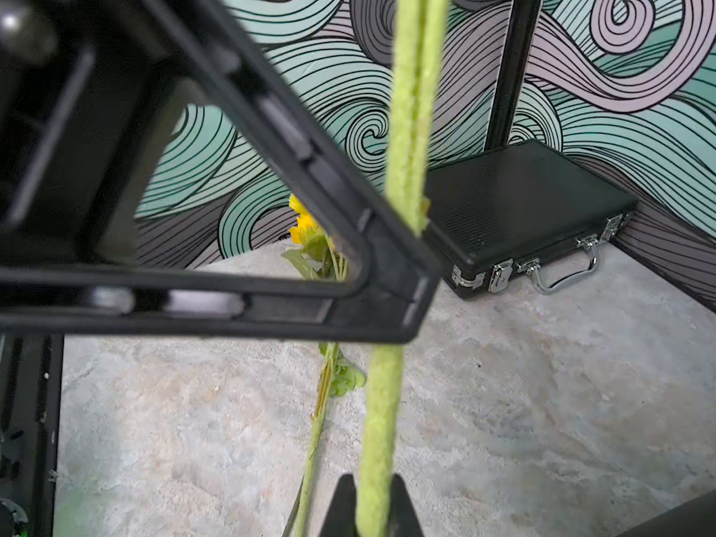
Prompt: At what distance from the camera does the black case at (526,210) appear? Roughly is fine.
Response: Maybe 21 inches.

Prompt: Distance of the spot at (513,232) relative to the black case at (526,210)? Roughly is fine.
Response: Best guess: 2 inches.

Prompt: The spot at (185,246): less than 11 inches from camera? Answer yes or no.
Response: No.

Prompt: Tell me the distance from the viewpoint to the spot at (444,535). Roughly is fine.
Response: Roughly 12 inches.

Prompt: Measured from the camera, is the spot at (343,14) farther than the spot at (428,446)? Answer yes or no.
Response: Yes.

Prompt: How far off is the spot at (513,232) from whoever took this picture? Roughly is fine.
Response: I'd say 19 inches.

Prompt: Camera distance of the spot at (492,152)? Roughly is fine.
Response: I'd estimate 25 inches.

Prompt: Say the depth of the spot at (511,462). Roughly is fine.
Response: About 14 inches from the camera.

